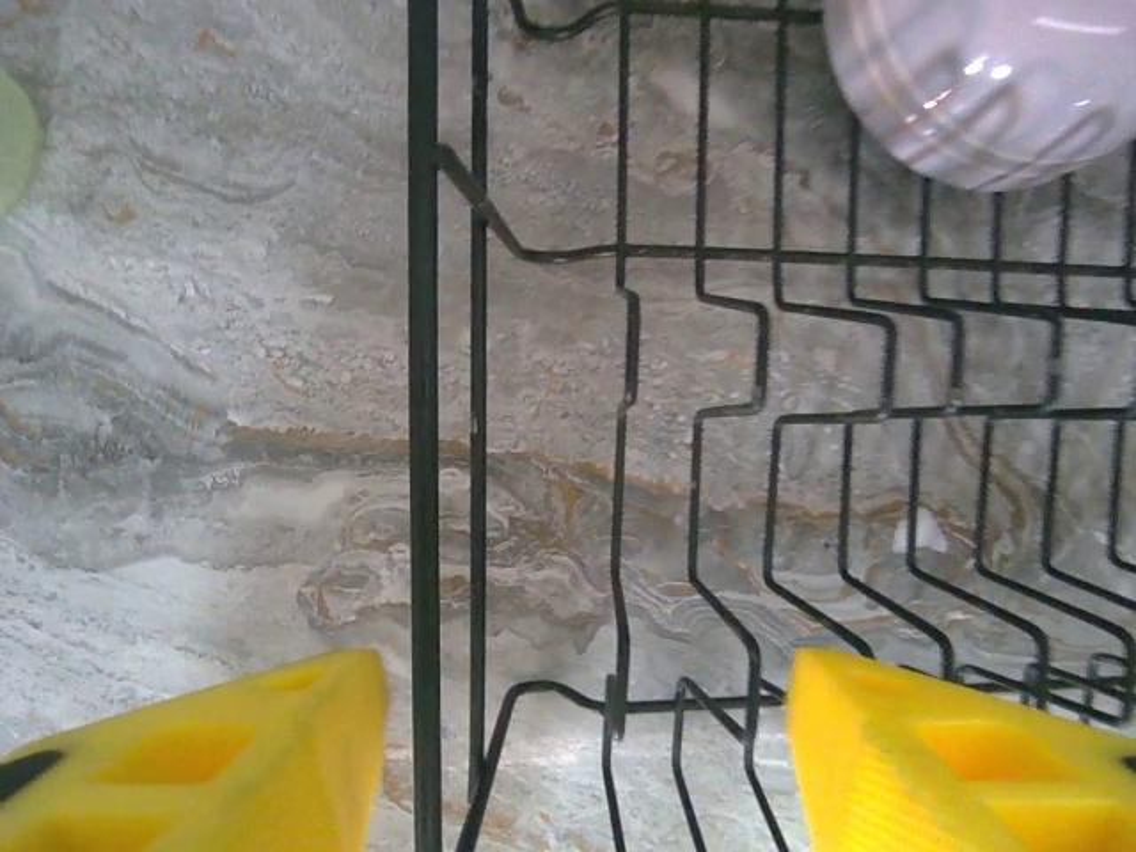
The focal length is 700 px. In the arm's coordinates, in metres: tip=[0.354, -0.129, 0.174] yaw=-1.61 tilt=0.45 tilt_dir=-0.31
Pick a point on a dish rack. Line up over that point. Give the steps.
Dish rack: at (1097, 693)
Going straight down, the gripper lands at: (531, 523)
Offset right in the image ≈ 0.225 m
Offset up in the image ≈ -0.073 m
Image right, in the arm's axes = (cos(yaw), sin(yaw)) = (cos(-1.61), sin(-1.61)) = (-0.039, -0.999)
Image up, in the arm's axes = (-sin(yaw), cos(yaw)) = (0.999, -0.039)
Move = offset right * image right + offset up * image up = 0.225 * (-0.039, -0.999) + (-0.073) * (0.999, -0.039) = (-0.082, -0.222) m
New position = tip + move = (0.354, -0.129) + (-0.082, -0.222) = (0.272, -0.351) m
Length of the move = sqrt((-0.082)^2 + (-0.222)^2) = 0.237 m
Lined up to begin with (within 0.02 m)? 0.237 >= 0.02, so no
